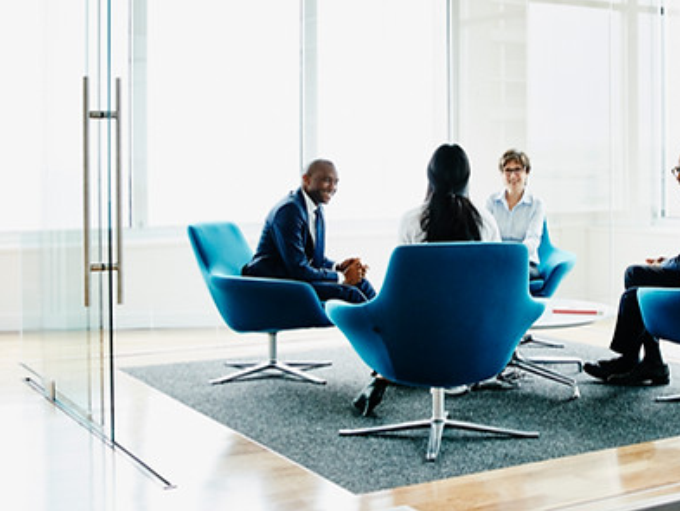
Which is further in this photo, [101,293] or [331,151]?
[331,151]

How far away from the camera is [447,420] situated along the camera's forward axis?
4.87 metres

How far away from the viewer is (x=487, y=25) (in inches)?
340

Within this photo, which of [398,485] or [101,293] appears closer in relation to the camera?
[398,485]

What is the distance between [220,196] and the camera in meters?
7.69

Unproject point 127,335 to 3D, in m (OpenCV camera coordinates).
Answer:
(-1.26, 0.47, 7.37)

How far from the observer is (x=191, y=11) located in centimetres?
757

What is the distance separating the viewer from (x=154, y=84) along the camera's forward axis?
7.42 meters

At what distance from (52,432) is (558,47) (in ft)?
15.8

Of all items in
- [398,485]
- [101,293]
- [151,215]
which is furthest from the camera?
[151,215]

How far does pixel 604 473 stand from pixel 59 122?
2797 mm

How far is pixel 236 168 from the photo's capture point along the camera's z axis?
774 centimetres

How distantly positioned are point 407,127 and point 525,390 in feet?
10.9

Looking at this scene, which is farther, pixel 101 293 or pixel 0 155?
pixel 0 155

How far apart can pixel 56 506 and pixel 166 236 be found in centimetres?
391

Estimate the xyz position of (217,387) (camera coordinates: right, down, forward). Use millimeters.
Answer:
(-590, 638, 5985)

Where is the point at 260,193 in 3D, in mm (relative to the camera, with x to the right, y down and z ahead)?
(-503, -400, 7829)

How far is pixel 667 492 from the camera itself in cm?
369

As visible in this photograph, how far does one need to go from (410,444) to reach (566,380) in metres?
1.34

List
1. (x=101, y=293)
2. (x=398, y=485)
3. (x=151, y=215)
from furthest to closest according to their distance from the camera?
(x=151, y=215), (x=101, y=293), (x=398, y=485)

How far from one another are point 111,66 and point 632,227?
4830 mm

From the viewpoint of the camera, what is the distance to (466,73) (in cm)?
875

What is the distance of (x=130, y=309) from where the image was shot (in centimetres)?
745
